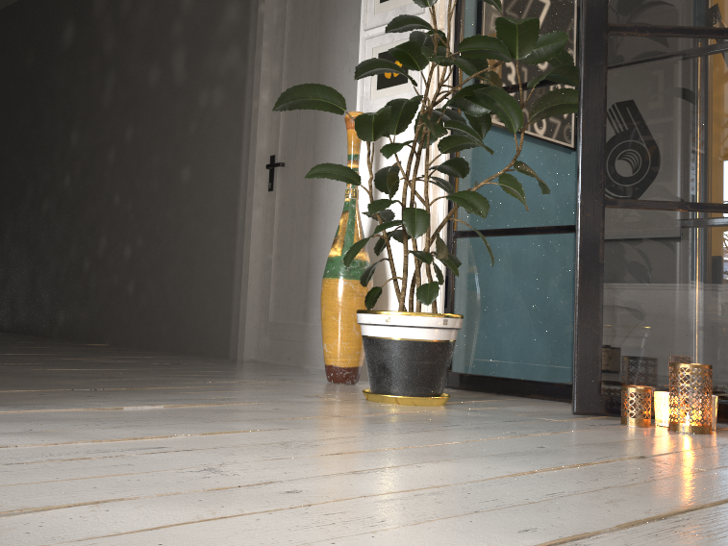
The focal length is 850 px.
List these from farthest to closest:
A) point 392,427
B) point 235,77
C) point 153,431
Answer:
point 235,77 > point 392,427 > point 153,431

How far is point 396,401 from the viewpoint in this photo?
8.96ft

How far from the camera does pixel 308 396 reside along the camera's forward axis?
9.30 feet

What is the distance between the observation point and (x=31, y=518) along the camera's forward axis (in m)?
1.06

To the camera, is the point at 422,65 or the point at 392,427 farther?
the point at 422,65

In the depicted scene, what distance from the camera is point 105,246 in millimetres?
5940

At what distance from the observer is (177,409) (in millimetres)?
2290

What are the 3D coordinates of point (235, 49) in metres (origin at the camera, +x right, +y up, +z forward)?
(-0.77, 1.33, 4.99)

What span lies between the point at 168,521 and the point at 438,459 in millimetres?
721

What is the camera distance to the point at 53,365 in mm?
3587

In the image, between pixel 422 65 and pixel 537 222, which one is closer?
pixel 422 65

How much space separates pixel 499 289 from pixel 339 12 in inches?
77.5

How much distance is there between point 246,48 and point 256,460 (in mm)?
3774

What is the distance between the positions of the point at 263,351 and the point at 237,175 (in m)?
1.02

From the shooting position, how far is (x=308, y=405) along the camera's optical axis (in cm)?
256

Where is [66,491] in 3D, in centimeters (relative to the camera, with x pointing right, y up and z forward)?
(-42, -31, 120)

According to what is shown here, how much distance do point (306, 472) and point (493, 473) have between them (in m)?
0.34

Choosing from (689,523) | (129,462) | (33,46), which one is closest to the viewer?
(689,523)

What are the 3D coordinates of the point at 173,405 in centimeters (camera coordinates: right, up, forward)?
(-52, -36, 233)

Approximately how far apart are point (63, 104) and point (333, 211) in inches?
128

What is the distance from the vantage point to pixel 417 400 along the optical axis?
8.94ft

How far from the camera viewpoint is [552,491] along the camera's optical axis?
4.68 ft

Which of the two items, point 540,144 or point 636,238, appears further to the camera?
point 540,144
